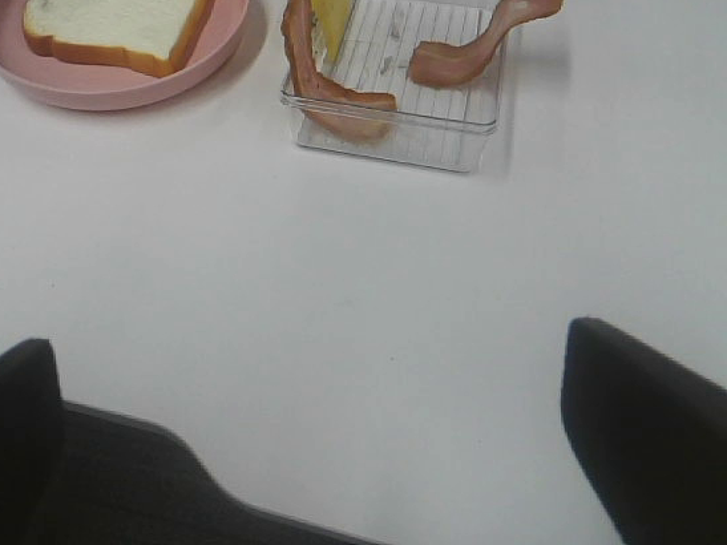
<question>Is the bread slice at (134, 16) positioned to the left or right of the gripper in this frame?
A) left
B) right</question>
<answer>A) left</answer>
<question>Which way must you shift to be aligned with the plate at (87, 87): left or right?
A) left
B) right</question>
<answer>A) left</answer>
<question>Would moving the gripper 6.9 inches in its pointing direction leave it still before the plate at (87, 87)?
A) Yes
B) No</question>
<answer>A) Yes</answer>
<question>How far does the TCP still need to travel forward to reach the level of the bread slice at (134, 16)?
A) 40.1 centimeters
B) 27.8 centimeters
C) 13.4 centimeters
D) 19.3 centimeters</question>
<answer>A) 40.1 centimeters</answer>
